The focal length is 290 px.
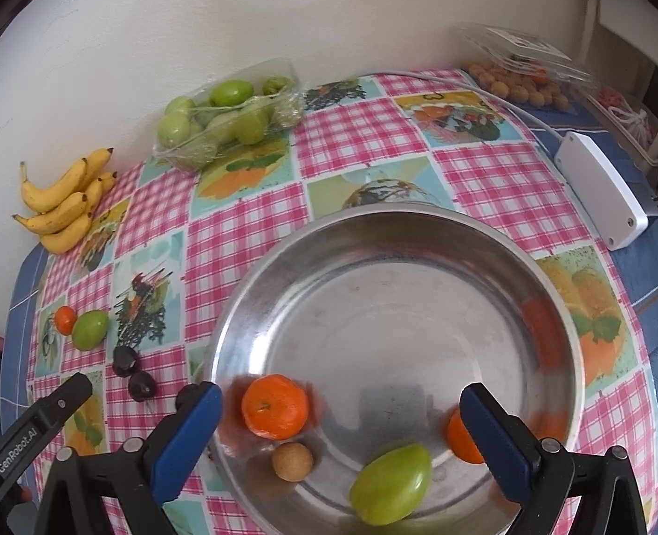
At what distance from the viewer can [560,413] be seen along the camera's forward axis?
0.11m

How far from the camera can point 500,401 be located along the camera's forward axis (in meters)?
0.14

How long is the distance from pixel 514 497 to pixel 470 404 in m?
0.04

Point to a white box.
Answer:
[604, 191]

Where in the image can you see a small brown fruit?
[293, 461]

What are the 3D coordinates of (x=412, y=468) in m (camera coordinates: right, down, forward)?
(0.043, 0.102, 0.116)

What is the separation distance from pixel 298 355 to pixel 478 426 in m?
0.13

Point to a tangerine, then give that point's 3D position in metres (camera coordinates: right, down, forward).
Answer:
[276,407], at (-0.030, 0.077, 0.144)

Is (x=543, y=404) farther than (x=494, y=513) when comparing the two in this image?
Yes

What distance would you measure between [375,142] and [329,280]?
0.15m

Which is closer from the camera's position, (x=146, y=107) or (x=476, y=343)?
(x=476, y=343)

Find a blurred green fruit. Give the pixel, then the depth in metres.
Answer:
[391,484], 0.111 metres

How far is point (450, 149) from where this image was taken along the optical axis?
24.5 centimetres

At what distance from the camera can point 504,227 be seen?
0.655ft

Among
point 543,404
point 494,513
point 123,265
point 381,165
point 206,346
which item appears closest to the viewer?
point 494,513

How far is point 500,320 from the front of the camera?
0.17m

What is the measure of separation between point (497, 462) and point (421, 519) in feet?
0.36

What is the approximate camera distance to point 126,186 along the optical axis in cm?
36.2

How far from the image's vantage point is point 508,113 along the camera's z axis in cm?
26.3

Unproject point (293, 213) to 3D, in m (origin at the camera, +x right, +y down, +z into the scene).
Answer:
(-0.031, -0.047, 0.245)

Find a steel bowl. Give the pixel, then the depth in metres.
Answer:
[399, 216], 0.187 metres

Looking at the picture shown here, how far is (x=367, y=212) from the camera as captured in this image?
0.620 ft
